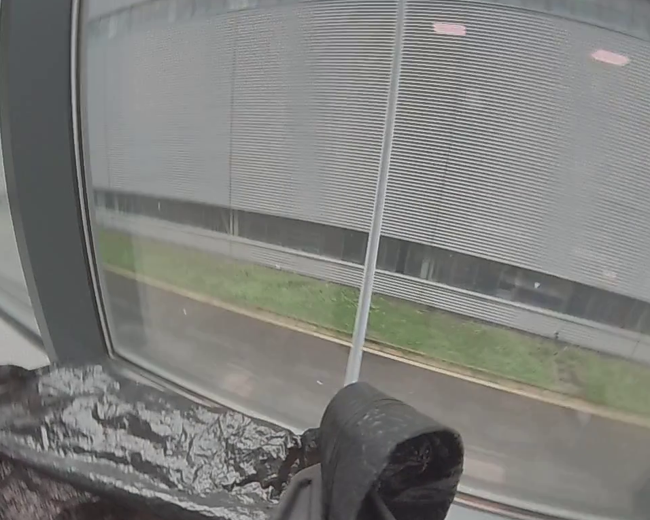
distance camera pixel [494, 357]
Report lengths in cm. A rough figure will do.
51cm.
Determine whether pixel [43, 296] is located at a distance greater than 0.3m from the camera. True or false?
True.
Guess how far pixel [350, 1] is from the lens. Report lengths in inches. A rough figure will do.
17in.
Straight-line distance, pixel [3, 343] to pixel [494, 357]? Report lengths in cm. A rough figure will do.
142cm.
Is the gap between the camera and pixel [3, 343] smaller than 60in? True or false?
True.
